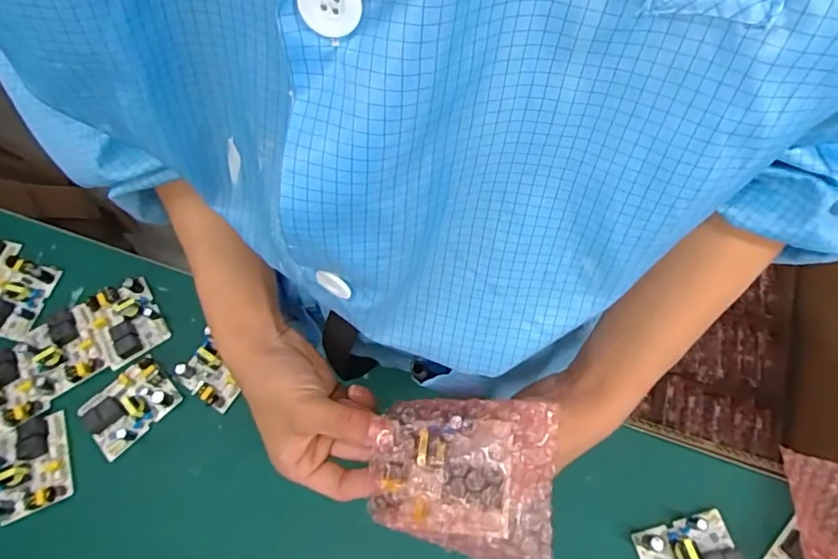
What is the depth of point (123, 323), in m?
0.538
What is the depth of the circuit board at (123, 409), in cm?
50.9
